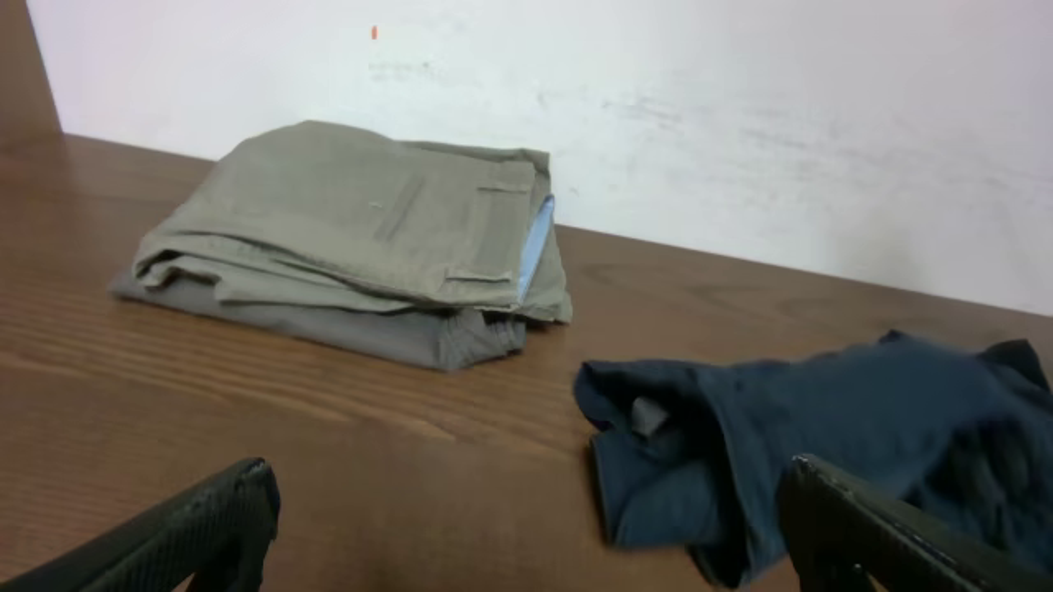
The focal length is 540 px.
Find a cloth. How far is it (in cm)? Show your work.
Position in the image: (448, 339)
Edges: (158, 305), (521, 346)
Apparent size = √((521 − 158)² + (346 − 305)²) = 365 px
Real size ≈ 25.8 cm
Depth = focal length × real size / apparent size = 540 × 25.8 / 365 = 38.2 cm
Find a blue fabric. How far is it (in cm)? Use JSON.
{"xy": [543, 221], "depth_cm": 49.3}
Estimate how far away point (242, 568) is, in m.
0.08
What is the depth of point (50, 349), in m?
0.33
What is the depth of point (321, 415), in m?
0.32
